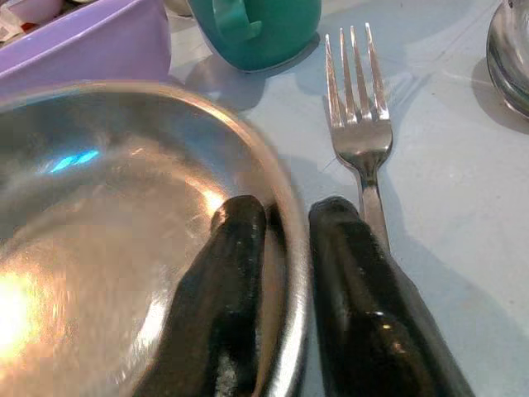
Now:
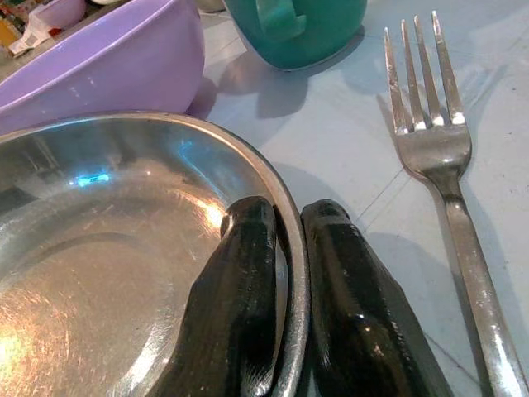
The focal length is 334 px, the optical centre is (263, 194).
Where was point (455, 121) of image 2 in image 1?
[381, 118]
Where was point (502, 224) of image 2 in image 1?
[407, 202]
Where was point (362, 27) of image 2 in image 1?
[317, 36]
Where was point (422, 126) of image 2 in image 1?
[354, 121]
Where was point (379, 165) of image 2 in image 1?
[317, 154]
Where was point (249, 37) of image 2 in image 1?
[211, 38]
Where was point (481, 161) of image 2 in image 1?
[399, 152]
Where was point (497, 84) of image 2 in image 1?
[420, 89]
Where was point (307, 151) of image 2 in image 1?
hidden
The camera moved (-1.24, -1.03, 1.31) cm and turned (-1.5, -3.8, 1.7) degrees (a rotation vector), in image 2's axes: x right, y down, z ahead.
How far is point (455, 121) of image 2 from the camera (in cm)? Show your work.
Match in image 1: (381, 118)
Lens distortion: small
With the camera's turn undone = (381, 118) rotated by (1.5, 3.8, -1.7) degrees = (405, 103)
Disparity in x = 405 - 455 = -50 px
Pixels from centre = 405 - 263 = 142 px
Depth = (focal length × move right - pixels from centre × move ahead) / disparity = (334 × (-1.24) - 142 × 1.31) / (-50) = (-414.16 - 186.02) / (-50) = -600.18 / (-50) = 12.0 cm
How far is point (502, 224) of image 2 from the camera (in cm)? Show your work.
Match in image 1: (407, 202)
Lens distortion: small
With the camera's turn undone = (407, 202) rotated by (1.5, 3.8, -1.7) degrees = (434, 189)
Disparity in x = 434 - 502 = -68 px
Pixels from centre = 434 - 263 = 171 px
Depth = (focal length × move right - pixels from centre × move ahead) / disparity = (334 × (-1.24) - 171 × 1.31) / (-68) = (-414.16 - 224.01) / (-68) = -638.17 / (-68) = 9.4 cm
